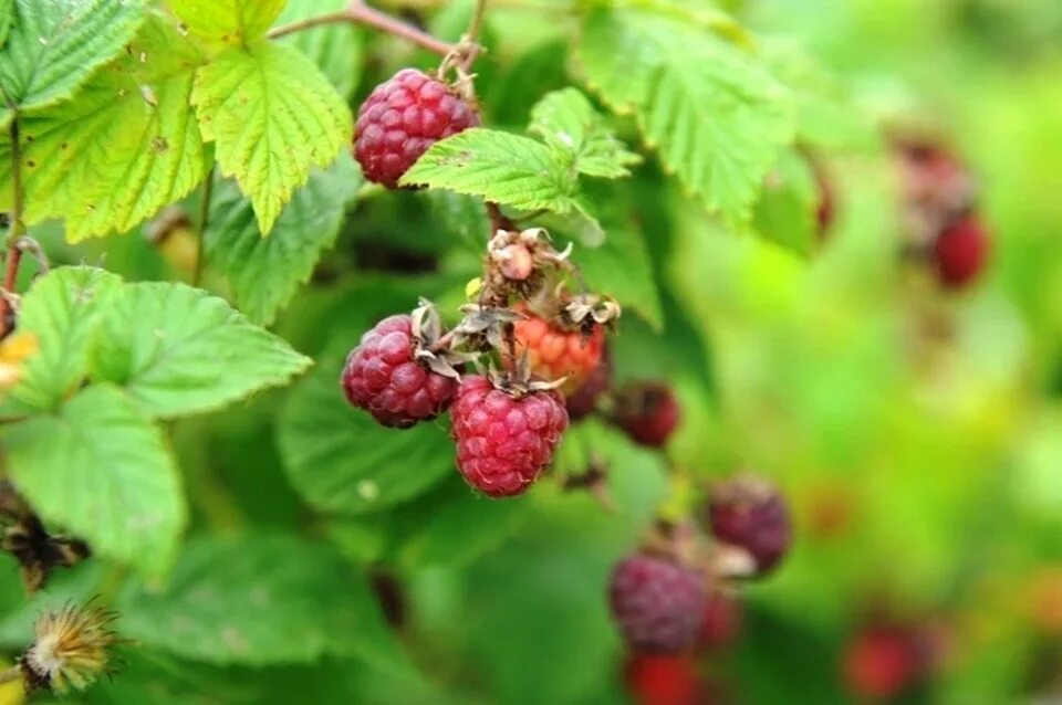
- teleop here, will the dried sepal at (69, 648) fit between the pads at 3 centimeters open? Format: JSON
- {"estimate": true}
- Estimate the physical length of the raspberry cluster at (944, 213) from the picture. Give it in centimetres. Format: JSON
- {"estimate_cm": 3.5}
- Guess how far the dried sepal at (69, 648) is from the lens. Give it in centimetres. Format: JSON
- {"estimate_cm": 31.9}
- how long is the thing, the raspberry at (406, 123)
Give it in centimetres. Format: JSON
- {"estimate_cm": 1.8}
